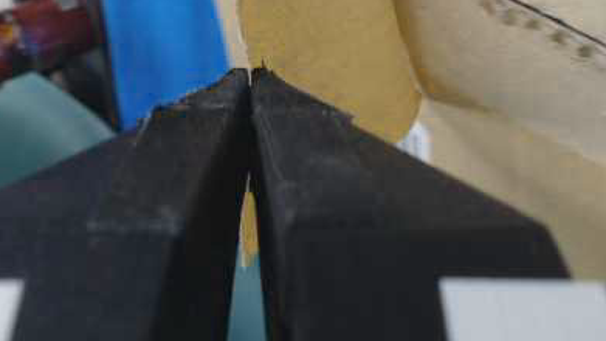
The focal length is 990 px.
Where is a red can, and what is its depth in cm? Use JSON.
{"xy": [20, 36], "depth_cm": 72.3}
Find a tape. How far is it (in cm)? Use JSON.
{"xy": [323, 14], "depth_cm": 19.3}
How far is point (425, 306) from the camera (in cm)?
6.8
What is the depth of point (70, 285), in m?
0.069
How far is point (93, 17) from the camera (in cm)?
74.0
